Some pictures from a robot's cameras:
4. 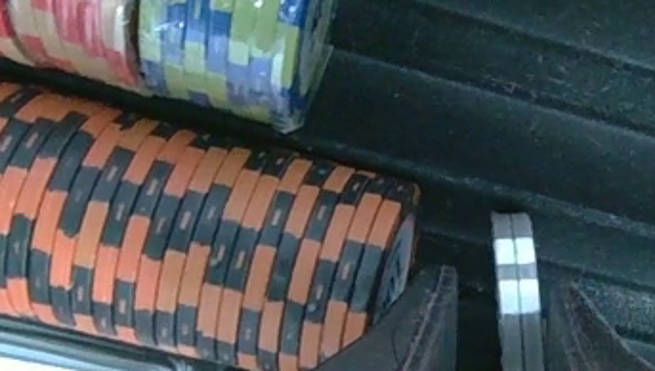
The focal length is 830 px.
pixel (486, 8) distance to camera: 15.7 cm.
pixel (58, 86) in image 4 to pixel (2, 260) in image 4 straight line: 3.3 cm.
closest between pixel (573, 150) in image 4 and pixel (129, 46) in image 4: Pixel (129, 46) in image 4.
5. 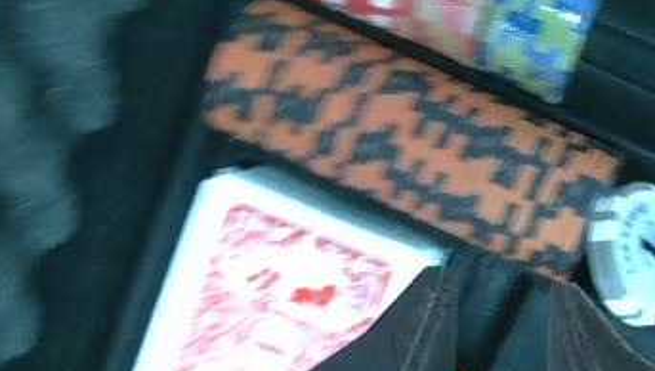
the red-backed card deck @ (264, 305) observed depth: 24.9 cm.
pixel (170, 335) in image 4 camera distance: 14.4 cm.
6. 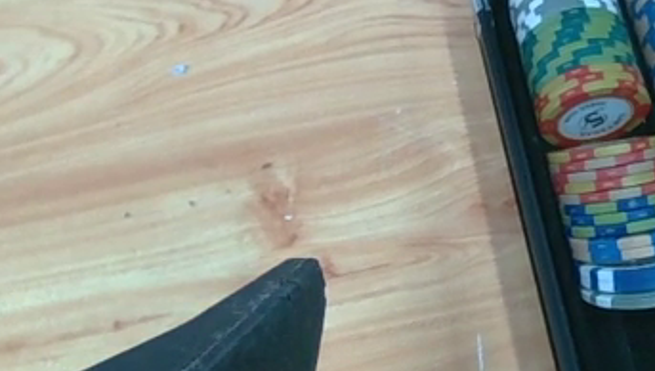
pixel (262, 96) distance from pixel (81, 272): 9.4 cm.
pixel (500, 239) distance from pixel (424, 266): 2.9 cm.
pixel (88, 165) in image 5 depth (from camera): 24.3 cm.
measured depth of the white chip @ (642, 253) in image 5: 21.4 cm.
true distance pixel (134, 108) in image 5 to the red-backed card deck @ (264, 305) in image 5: 6.6 cm.
